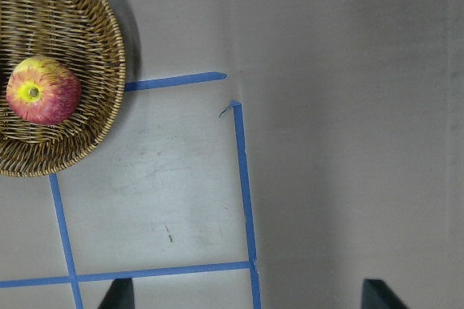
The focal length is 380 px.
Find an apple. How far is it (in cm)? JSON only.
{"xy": [43, 90], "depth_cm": 37.9}
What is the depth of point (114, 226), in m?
0.485
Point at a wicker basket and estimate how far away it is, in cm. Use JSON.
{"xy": [18, 18], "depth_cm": 42.4}
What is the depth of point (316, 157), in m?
0.449
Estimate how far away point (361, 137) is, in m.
0.440
